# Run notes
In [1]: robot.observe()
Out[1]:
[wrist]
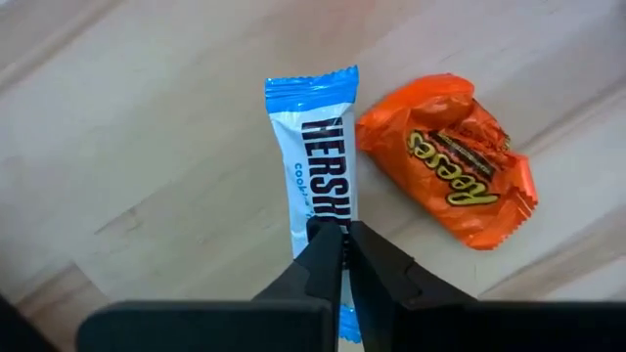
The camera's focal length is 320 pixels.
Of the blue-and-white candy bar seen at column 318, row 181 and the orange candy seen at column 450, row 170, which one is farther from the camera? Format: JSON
{"estimate": "orange candy"}

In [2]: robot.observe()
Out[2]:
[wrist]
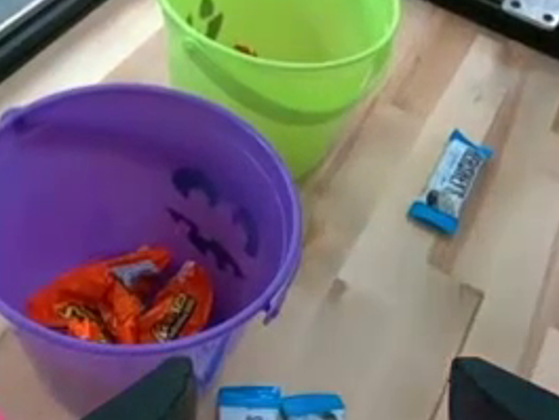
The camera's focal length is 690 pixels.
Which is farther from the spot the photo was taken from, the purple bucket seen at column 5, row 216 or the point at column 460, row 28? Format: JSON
{"estimate": "point at column 460, row 28"}

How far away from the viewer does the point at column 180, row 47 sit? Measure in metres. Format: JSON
{"estimate_m": 0.382}

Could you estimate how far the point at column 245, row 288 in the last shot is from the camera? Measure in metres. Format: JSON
{"estimate_m": 0.362}

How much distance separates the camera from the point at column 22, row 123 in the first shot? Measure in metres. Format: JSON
{"estimate_m": 0.126}

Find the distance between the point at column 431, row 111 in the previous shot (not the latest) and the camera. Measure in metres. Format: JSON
{"estimate_m": 0.123}

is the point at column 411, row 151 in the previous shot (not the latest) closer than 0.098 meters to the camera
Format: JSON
{"estimate": false}

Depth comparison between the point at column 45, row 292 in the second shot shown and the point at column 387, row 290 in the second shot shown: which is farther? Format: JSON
{"estimate": "point at column 387, row 290 in the second shot shown"}

